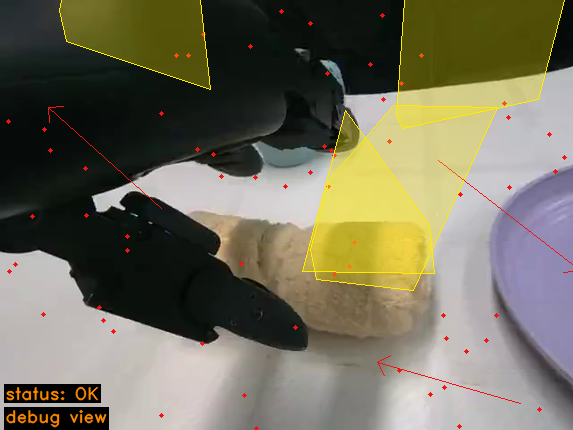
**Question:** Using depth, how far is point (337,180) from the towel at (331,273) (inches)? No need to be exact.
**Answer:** 7

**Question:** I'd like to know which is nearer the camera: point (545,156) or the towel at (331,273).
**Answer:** towel at (331,273)

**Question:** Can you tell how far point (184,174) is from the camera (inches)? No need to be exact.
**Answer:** 17

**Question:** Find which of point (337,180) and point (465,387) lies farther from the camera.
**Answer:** point (337,180)

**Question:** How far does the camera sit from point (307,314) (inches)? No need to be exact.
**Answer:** 7

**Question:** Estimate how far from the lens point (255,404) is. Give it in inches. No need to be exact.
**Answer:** 8

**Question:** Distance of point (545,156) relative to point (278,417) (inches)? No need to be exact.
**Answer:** 12

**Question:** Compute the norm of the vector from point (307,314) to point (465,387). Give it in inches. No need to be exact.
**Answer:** 3

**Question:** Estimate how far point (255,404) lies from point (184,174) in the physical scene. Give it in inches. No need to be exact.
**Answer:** 12

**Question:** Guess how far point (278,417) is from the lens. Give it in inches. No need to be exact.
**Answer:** 7

